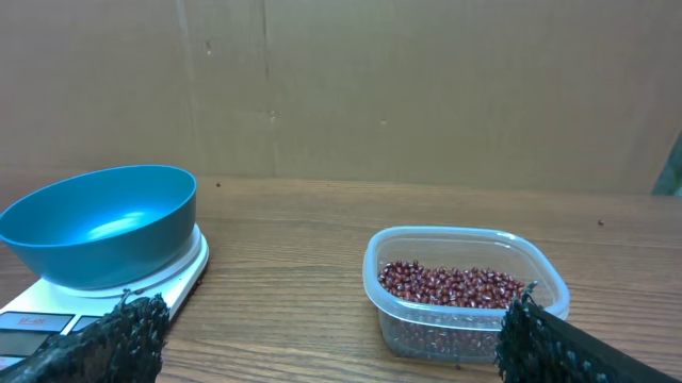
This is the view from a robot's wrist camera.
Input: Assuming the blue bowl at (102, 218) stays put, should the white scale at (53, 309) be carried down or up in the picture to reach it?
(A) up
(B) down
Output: A
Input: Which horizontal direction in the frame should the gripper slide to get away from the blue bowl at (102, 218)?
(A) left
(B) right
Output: B
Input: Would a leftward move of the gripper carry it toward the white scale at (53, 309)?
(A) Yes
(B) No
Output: A
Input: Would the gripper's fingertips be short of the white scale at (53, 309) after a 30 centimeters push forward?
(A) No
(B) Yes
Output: A
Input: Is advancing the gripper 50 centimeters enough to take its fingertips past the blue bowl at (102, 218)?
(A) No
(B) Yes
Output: B
